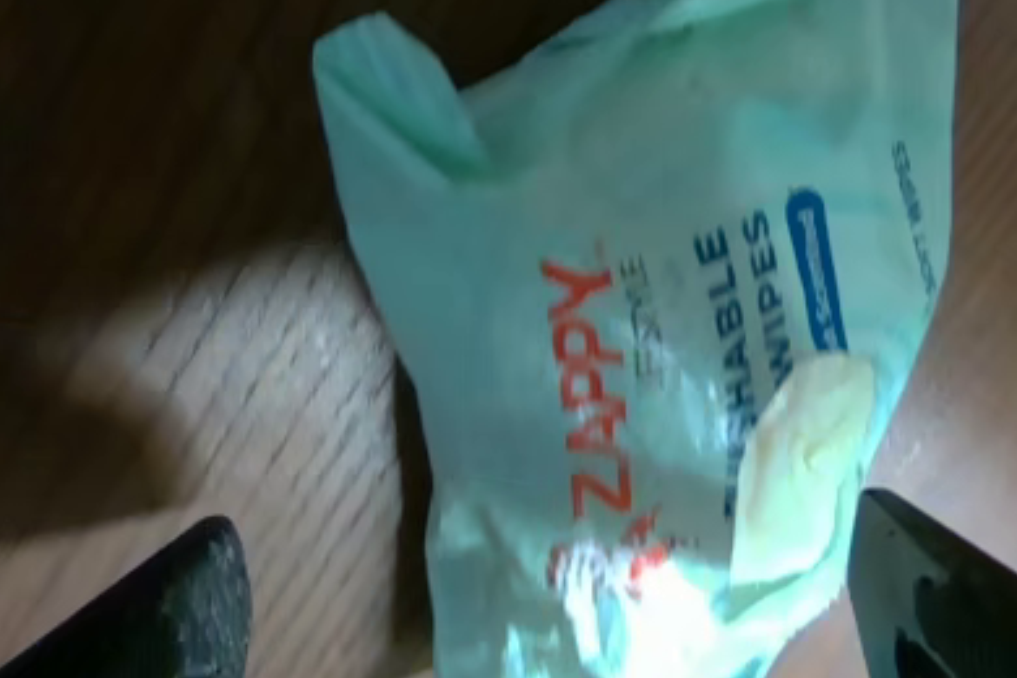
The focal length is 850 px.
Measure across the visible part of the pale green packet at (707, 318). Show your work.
Actual span ≈ 6.1 cm
Endpoints: (413, 376), (943, 272)
Span in the image = sqrt((943 - 413)^2 + (376 - 272)^2) = 540 px
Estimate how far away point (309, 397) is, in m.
0.110
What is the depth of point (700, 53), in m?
0.085
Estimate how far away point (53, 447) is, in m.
0.098
